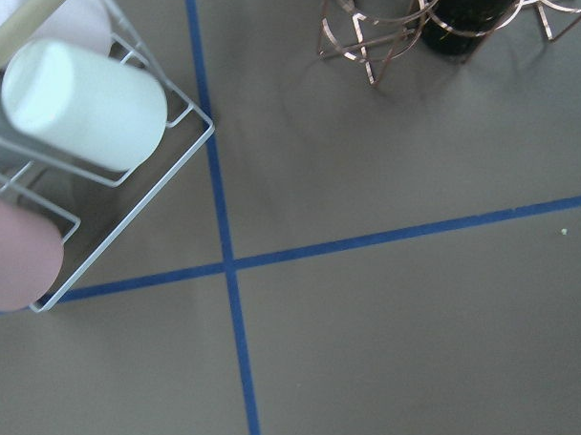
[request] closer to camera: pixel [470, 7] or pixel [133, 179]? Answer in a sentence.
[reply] Pixel [470, 7] is nearer.
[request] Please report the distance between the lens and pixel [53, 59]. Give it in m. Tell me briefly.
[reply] Somewhere near 0.262 m.
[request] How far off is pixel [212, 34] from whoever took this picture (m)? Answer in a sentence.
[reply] Its depth is about 0.429 m.
